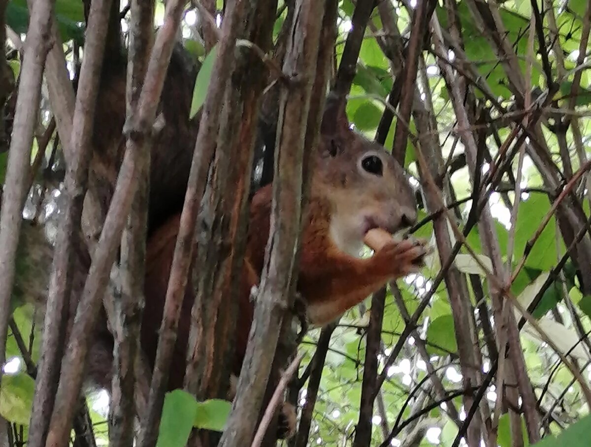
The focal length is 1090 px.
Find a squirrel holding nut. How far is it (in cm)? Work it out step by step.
Location: (325, 238)
Endpoints: (144, 340), (406, 179)
Span in pixels = sqrt((406 - 144)**2 + (340 - 179)**2) = 308 px
Actual span ~ 14.5 cm
Depth = focal length * actual span / span in pixels = 1090 * 14.5 / 308 = 51.3 cm
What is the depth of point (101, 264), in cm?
32.8
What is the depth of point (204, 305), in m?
0.340
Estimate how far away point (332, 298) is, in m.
0.509
